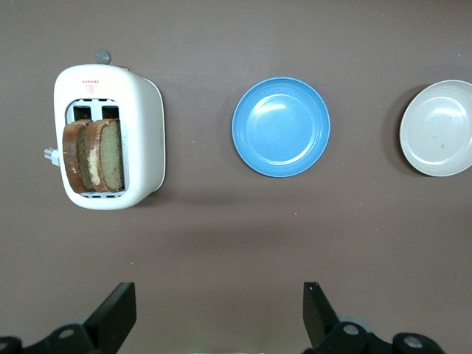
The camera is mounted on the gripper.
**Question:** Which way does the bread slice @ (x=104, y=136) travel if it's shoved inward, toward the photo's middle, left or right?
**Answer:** right

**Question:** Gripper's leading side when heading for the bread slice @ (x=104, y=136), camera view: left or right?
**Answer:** left

